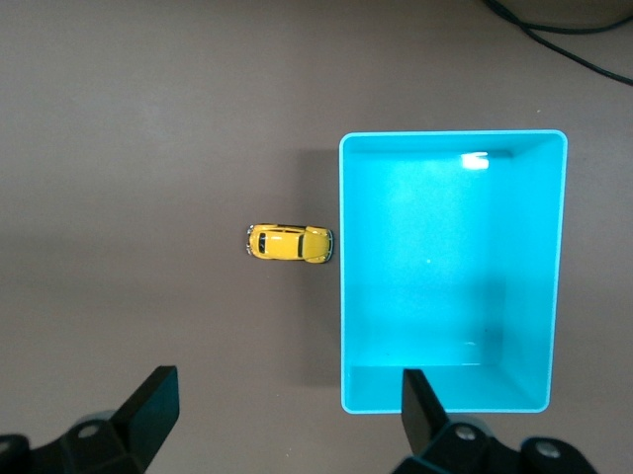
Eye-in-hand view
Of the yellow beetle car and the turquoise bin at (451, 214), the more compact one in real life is the yellow beetle car.
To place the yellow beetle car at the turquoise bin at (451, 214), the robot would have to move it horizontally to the right in the image.
